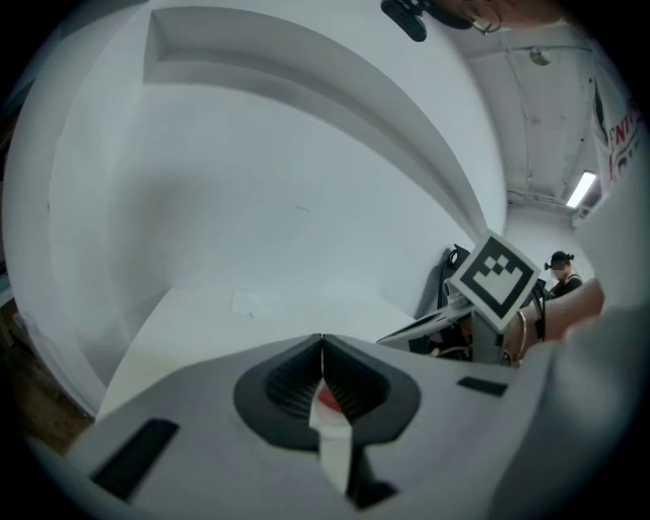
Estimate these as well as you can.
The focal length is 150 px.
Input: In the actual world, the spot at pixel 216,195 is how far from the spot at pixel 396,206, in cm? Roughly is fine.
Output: From the spot at pixel 216,195 to the spot at pixel 396,206 it is 64 centimeters.
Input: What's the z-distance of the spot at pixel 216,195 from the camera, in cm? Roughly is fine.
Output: The distance from the camera to the spot at pixel 216,195 is 32 centimeters.
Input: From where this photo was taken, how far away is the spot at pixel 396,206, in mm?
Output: The spot at pixel 396,206 has a depth from the camera of 593 millimeters.
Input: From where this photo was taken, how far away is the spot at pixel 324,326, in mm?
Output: The camera sees the spot at pixel 324,326 at a depth of 379 millimeters.
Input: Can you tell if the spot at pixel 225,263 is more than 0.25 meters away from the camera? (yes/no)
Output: yes
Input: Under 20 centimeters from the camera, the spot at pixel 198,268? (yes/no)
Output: no
